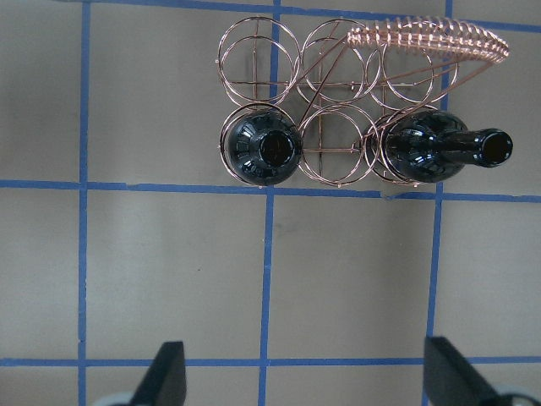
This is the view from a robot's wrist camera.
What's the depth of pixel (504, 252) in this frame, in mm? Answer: 564 millimeters.
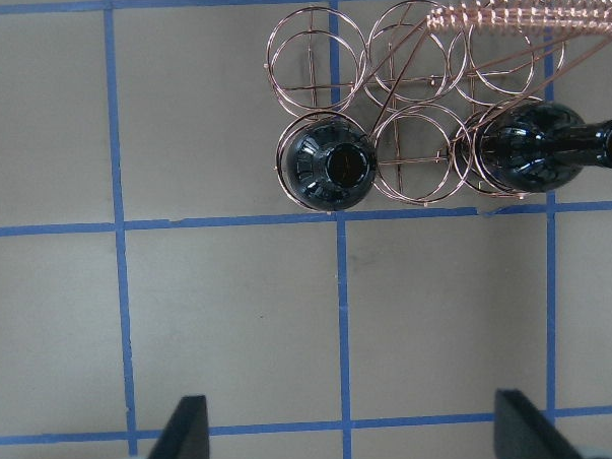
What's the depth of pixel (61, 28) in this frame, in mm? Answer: 506 millimeters.
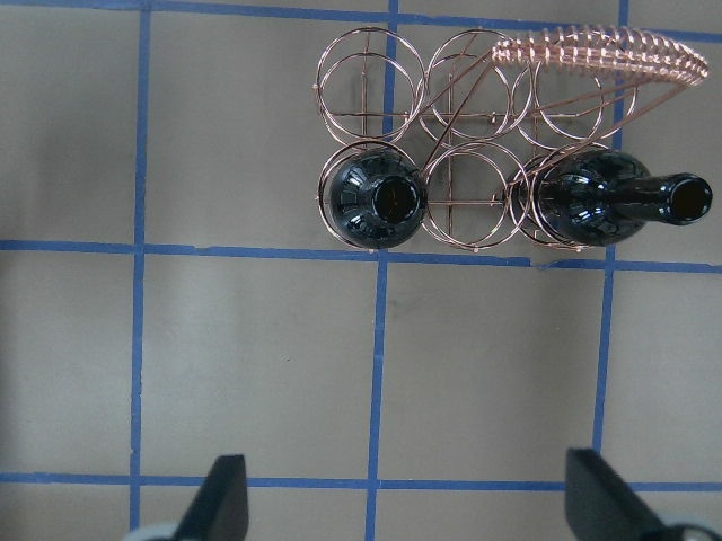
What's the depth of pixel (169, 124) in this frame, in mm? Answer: 514 millimeters.
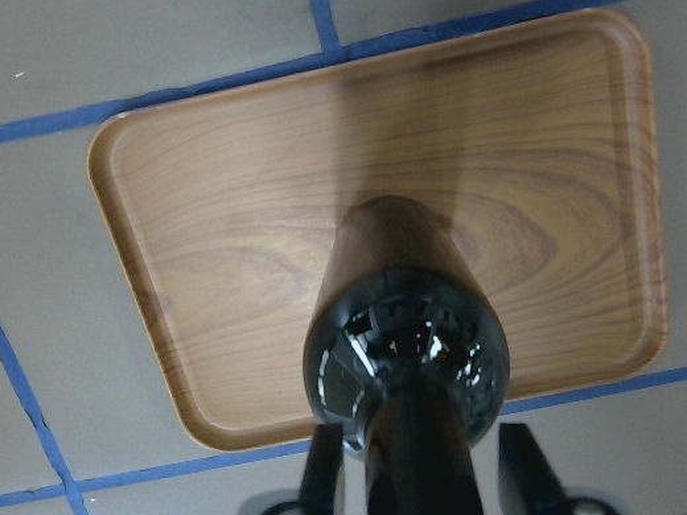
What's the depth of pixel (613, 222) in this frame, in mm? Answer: 352 millimeters.
